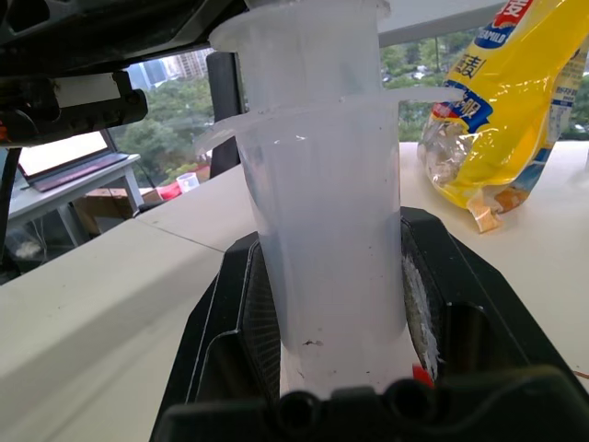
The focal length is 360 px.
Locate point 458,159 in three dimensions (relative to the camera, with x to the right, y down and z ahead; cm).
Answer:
(15.7, -5.7, 33.4)

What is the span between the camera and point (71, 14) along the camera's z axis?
6.9 cm

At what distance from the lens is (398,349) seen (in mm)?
86

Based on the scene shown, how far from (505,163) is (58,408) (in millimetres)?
391

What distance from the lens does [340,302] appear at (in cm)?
7.9

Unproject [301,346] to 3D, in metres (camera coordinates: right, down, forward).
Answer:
(0.003, 0.030, 0.087)

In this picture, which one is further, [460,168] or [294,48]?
[460,168]

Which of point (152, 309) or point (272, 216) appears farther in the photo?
point (152, 309)

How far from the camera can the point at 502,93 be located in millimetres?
306

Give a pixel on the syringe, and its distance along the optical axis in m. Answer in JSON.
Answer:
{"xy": [321, 229], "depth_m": 0.075}

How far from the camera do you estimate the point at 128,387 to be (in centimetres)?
25.1

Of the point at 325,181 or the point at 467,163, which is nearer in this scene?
the point at 325,181

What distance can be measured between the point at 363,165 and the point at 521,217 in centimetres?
35.9

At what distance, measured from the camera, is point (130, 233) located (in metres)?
0.502

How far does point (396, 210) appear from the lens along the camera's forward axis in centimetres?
7.9

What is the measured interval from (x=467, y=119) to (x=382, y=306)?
30.5 cm

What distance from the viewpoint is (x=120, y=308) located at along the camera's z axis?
0.337m

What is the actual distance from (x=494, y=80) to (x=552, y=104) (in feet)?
0.162
